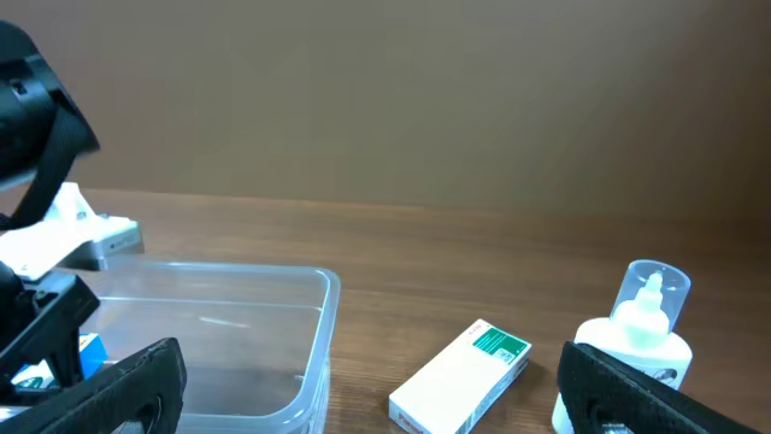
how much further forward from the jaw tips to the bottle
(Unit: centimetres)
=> Looks like 10.3cm.
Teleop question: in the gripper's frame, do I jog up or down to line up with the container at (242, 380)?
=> You'd move down.
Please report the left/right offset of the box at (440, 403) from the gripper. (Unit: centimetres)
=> It comes to 4.0cm to the right.
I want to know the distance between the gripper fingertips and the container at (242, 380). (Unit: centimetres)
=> It's 26.9cm.
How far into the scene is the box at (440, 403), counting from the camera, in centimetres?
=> Roughly 27.2cm.
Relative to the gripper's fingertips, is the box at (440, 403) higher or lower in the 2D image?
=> In the 2D image, the box at (440, 403) appears lower than the gripper's fingertips.
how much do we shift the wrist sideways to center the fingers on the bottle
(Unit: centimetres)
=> Best guess: 14.4cm to the right.
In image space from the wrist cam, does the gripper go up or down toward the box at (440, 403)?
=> Go down.
